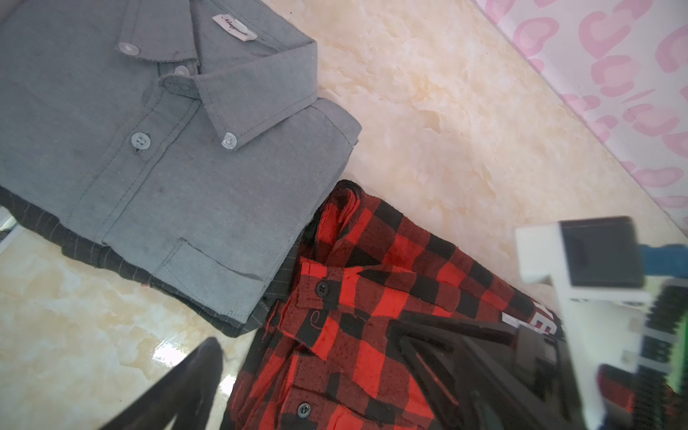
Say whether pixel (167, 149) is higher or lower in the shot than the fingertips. In the shot, pixel (167, 149) appears higher than the fingertips.
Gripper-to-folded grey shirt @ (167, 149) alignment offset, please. Adjust 128 mm left and 47 mm up.
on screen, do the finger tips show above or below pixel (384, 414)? In the frame, the finger tips are above pixel (384, 414).
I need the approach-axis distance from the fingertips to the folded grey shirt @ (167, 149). Around 128 mm to go.
